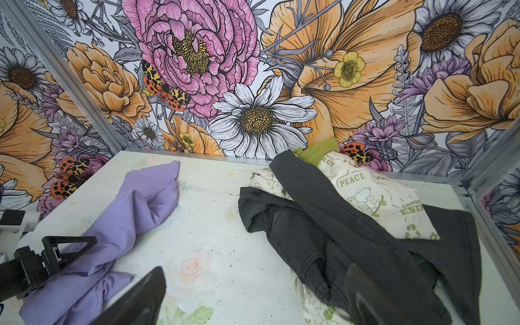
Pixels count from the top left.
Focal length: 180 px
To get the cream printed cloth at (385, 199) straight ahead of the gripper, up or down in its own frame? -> down
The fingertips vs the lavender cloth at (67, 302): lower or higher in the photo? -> higher
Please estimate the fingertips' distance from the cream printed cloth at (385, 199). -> 0.33 meters
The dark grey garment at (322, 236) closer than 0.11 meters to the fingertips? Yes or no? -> no
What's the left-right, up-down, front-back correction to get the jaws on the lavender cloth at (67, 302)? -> left by 0.33 meters, down by 0.25 meters and forward by 0.13 meters
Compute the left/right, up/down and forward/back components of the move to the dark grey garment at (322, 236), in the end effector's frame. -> right by 0.11 meters, down by 0.13 meters and forward by 0.16 meters
